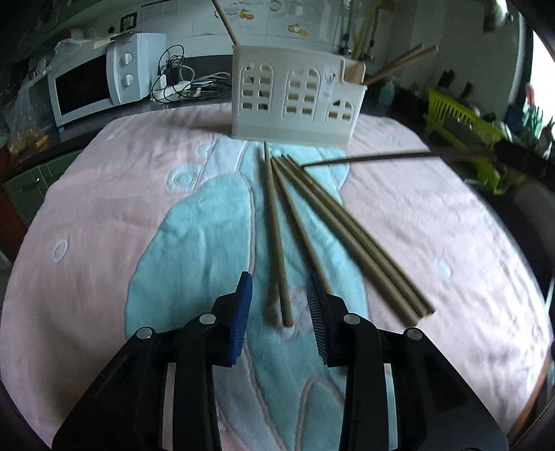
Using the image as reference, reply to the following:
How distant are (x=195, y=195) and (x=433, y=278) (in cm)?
24.9

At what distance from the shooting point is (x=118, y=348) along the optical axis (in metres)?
0.094

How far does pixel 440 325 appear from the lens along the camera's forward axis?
13.0cm

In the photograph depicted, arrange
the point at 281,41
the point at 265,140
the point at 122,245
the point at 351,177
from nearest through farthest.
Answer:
the point at 122,245, the point at 351,177, the point at 265,140, the point at 281,41

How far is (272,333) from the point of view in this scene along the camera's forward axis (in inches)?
4.93

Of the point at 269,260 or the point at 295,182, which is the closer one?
the point at 269,260

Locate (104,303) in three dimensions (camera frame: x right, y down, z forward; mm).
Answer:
(-131, 60, 111)

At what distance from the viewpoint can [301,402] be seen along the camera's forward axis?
0.095m

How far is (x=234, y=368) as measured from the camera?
0.106m

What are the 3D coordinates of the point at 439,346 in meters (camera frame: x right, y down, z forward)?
(0.132, 0.101, 0.117)

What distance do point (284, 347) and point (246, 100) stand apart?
0.287 metres

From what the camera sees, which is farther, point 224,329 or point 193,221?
point 193,221

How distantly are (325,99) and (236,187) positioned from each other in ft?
0.578

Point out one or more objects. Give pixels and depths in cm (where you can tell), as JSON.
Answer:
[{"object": "thin wooden chopstick", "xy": [275, 239], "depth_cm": 17.5}, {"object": "white plastic utensil holder", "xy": [296, 101], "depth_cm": 25.5}, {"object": "dark wooden chopstick", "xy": [376, 158]}]

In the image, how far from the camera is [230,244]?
16.8 cm

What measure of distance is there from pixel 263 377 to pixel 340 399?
0.169 ft

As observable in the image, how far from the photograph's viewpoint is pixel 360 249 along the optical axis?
17.3cm

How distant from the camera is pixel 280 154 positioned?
0.895 ft
